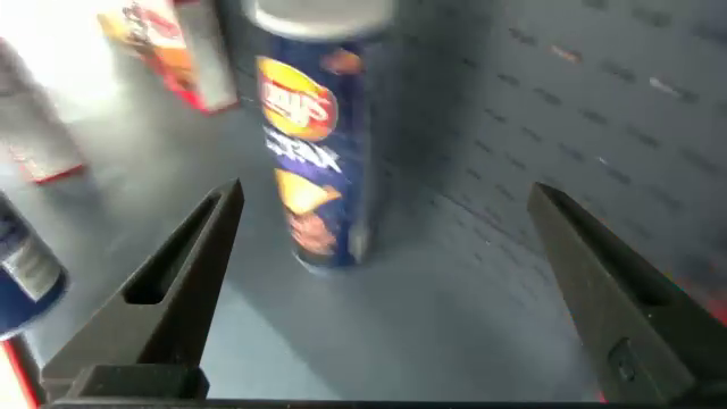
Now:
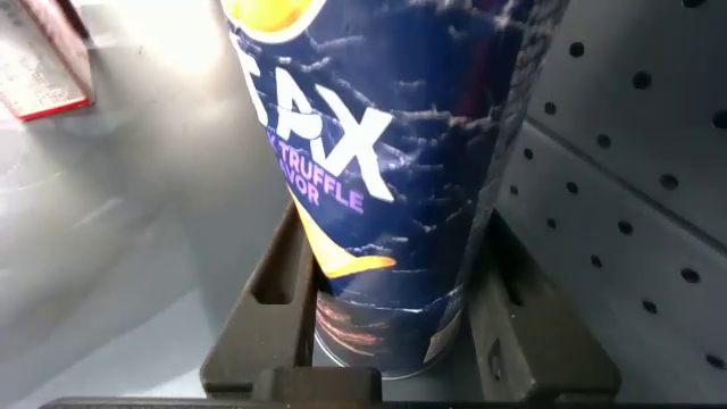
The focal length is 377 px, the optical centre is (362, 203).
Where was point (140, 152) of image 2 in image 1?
[127, 197]
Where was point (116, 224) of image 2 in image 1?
[132, 243]
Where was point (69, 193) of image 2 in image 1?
[87, 232]
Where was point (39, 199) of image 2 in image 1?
[65, 239]
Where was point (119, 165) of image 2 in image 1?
[116, 208]
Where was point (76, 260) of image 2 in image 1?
[114, 268]
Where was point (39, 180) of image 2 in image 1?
[57, 227]
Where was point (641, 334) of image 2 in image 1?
[434, 238]
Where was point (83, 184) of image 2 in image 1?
[94, 224]
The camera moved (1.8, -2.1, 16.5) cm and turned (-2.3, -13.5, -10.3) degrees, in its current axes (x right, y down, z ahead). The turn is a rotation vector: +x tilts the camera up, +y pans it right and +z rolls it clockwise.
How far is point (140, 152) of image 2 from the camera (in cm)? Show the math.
Match in image 1: (127, 197)
Lens distortion: small
Corrected for the turn = (127, 197) rotated by (2.3, 13.5, 10.3) degrees = (241, 153)
Disparity in x = 241 − 140 = 101 px
Pixels from centre = 241 − 362 = -121 px
Depth = (focal length × move right − pixels from centre × move ahead) ÷ disparity = (377 × 1.8 − (-121) × 16.5) ÷ 101 = (678.6 − (-1996.5)) ÷ 101 = 2675.1 ÷ 101 = 26.5 cm
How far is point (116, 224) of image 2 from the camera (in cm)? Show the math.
Match in image 1: (132, 243)
Lens distortion: small
Corrected for the turn = (132, 243) rotated by (2.3, 13.5, 10.3) degrees = (239, 195)
Disparity in x = 239 − 116 = 123 px
Pixels from centre = 239 − 362 = -123 px
Depth = (focal length × move right − pixels from centre × move ahead) ÷ disparity = (377 × 1.8 − (-123) × 16.5) ÷ 123 = (678.6 − (-2029.5)) ÷ 123 = 2708.1 ÷ 123 = 22.0 cm
